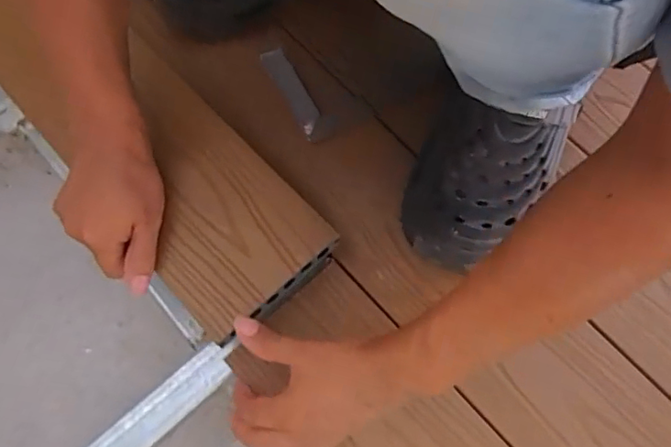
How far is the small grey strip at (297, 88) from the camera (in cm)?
58.7
